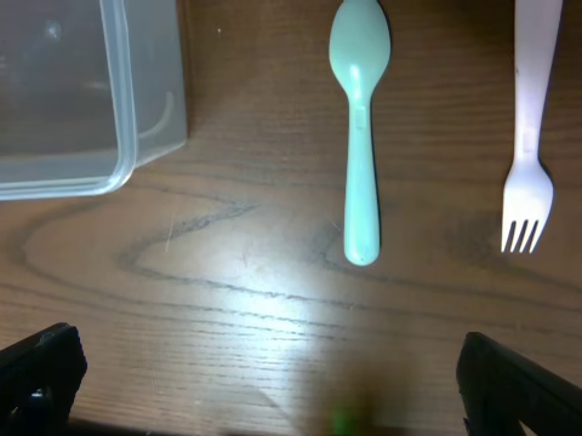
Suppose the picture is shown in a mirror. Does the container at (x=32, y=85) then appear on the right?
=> yes
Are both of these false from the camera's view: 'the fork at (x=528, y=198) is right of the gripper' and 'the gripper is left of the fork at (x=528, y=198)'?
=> no
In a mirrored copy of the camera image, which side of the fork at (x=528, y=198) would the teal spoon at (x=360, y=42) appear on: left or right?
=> right
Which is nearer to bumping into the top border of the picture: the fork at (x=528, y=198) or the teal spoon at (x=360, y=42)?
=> the teal spoon
